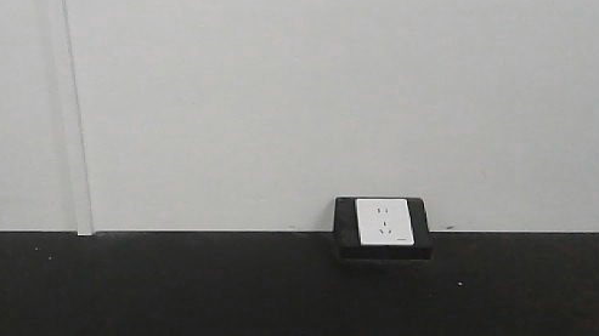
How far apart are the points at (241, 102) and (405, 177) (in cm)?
30.3
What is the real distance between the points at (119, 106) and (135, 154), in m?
0.087
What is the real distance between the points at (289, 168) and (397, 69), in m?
0.233
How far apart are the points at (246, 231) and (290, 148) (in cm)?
17.0
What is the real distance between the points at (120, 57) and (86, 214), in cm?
27.7
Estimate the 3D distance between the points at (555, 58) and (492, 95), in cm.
10.3
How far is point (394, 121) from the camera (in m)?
0.969
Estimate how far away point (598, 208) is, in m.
1.028
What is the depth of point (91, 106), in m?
0.956
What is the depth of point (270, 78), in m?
0.939
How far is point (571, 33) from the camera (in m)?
0.906
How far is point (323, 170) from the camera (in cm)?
100.4
